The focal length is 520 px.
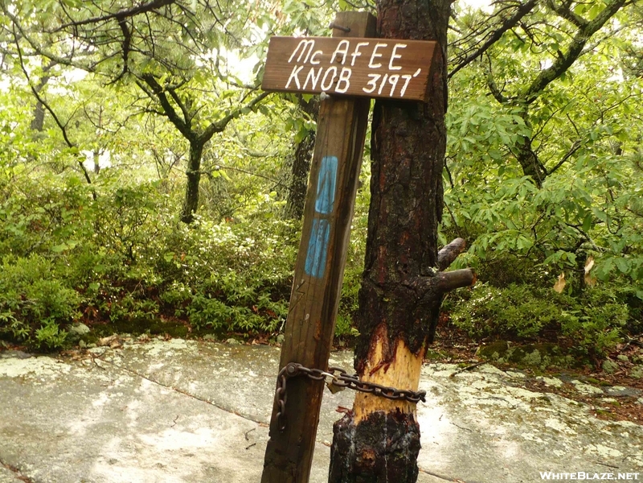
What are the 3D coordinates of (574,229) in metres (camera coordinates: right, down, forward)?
(2.74, -0.13, 5.58)

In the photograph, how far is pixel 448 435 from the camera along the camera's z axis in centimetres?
400

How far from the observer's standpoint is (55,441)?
3217 mm

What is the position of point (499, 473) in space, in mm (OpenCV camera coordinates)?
(1194, 1555, 3457)

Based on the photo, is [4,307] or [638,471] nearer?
[638,471]

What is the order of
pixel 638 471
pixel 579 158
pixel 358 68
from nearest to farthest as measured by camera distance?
pixel 358 68
pixel 638 471
pixel 579 158

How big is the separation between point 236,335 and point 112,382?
1850mm

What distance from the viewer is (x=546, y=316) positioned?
6.53m

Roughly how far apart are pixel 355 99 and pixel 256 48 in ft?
7.49

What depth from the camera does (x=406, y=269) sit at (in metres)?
2.30

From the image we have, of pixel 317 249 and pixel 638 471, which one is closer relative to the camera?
pixel 317 249

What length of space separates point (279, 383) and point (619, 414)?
12.7 ft

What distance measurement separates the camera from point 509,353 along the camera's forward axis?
20.3 feet

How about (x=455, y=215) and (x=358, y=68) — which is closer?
(x=358, y=68)

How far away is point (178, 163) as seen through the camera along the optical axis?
11.0 meters

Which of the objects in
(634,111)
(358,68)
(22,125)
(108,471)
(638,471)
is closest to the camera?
(358,68)

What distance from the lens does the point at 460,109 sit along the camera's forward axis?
4867mm

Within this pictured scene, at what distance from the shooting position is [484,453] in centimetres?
373

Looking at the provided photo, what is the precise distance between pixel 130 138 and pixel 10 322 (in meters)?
6.82

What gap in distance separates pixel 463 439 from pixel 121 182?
6071 mm

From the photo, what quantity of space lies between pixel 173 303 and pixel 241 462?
321 centimetres

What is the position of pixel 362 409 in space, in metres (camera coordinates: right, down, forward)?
(0.19, 0.75, 2.30)

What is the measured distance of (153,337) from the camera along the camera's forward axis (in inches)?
221
